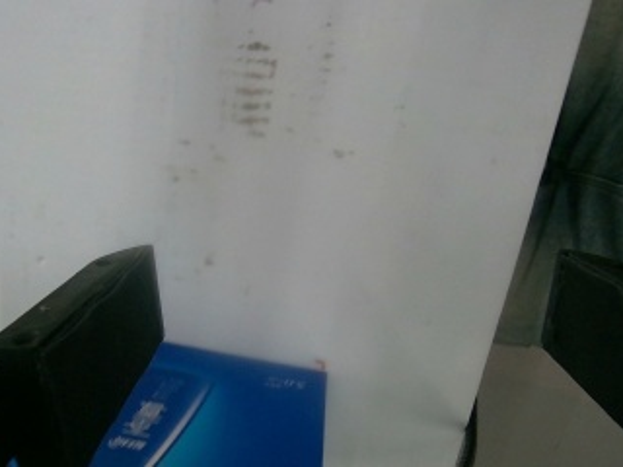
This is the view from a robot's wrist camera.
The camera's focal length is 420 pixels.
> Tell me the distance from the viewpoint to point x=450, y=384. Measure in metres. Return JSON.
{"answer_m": 0.384}
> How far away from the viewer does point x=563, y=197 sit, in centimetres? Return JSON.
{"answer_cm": 48.1}
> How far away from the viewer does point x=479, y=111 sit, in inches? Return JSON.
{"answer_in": 13.0}
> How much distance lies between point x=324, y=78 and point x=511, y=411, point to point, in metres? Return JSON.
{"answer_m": 1.124}
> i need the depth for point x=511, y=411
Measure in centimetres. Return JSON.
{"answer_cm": 112.5}
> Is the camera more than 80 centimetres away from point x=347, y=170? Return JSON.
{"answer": false}
